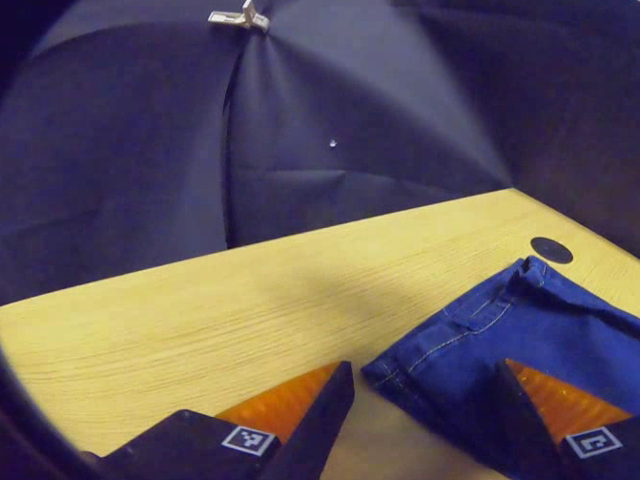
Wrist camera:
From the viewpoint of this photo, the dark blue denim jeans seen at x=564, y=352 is 13 cm away.
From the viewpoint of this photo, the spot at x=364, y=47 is 37 cm away.
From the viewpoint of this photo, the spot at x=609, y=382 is 10 cm away.
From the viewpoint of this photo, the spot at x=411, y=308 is 19 cm away.
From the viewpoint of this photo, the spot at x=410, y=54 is 36 cm away.
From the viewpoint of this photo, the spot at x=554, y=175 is 30 cm away.
